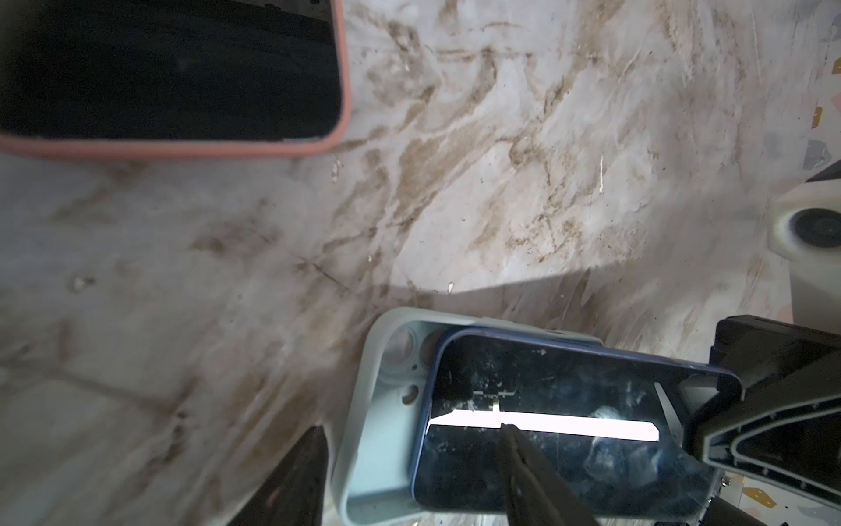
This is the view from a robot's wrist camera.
### With sorted(objs, key=lambda o: -o.x), would the phone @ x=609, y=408 appear after or before a detection at the image's centre column?
before

### Should an alarm that triggers when the phone is left of the gripper in the camera view stay silent?
yes

### Would cropping away the left half of this picture keep the part of the pink case @ x=132, y=152 in view?
no

